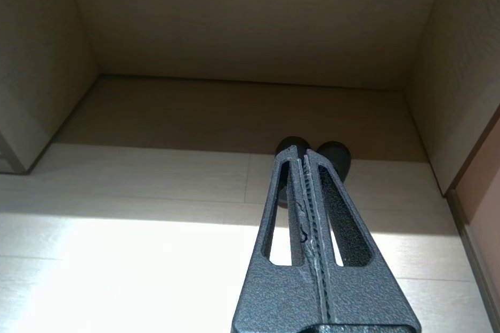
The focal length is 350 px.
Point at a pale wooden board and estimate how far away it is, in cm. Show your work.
Position in the image: (317, 31)
Opposite edges: (89, 34), (420, 34)
Apparent span = 420 − 89 = 331 px
Real span ≈ 112.5 cm
Depth = focal length × real span / apparent span = 350 × 112.5 / 331 = 119.0 cm
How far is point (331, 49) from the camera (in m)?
1.187
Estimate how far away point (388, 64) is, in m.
1.217
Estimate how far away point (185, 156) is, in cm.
102.1
